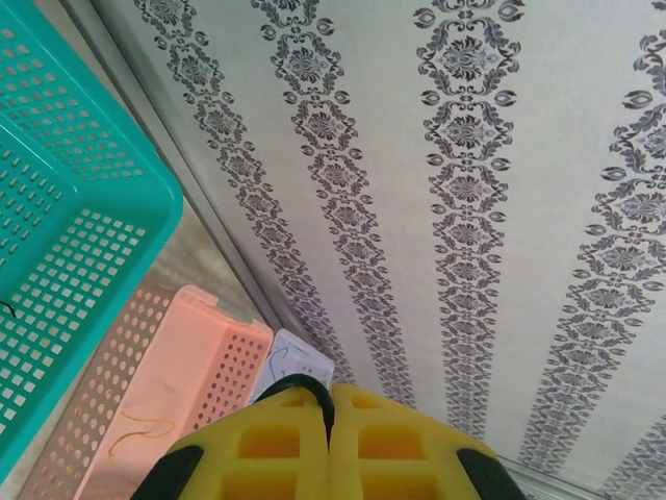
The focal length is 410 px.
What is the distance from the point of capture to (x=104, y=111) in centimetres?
30.5

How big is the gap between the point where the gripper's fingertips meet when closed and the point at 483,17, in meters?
0.275

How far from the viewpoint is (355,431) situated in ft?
0.230

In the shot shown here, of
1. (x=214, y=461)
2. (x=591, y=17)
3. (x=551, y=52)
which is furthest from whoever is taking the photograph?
(x=551, y=52)

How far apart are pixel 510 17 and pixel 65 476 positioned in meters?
0.530

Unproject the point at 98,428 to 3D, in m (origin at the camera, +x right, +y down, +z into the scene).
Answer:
(-0.220, 0.169, 0.392)

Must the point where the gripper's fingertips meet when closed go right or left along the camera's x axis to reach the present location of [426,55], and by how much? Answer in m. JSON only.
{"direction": "right", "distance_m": 0.073}

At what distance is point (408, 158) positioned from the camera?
0.378 meters

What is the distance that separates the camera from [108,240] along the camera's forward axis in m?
0.372

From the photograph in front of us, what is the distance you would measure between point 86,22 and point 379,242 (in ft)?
1.229

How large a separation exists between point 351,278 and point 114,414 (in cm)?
32.7

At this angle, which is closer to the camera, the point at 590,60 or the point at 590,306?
the point at 590,60

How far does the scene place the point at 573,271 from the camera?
39.1 centimetres

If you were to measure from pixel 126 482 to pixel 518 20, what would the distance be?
63.2 cm

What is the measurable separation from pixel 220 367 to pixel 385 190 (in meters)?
0.369

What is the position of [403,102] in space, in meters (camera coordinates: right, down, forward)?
(0.064, -0.124, 0.337)

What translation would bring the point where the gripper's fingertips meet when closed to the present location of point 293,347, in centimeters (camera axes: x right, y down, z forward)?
(-5.6, 12.6, 60.5)

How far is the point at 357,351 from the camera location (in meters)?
0.760

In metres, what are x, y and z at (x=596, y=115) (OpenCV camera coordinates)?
(0.187, -0.095, 0.279)

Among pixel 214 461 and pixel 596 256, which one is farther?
pixel 596 256

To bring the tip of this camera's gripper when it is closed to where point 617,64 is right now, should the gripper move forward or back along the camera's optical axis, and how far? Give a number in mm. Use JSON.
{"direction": "forward", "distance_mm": 158}

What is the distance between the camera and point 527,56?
27.2 centimetres

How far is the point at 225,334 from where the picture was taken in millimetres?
622

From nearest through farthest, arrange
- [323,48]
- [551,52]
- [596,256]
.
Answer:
1. [551,52]
2. [323,48]
3. [596,256]

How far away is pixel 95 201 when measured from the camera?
39.2 centimetres

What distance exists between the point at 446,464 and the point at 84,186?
16.70 inches

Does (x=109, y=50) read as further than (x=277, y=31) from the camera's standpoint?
Yes
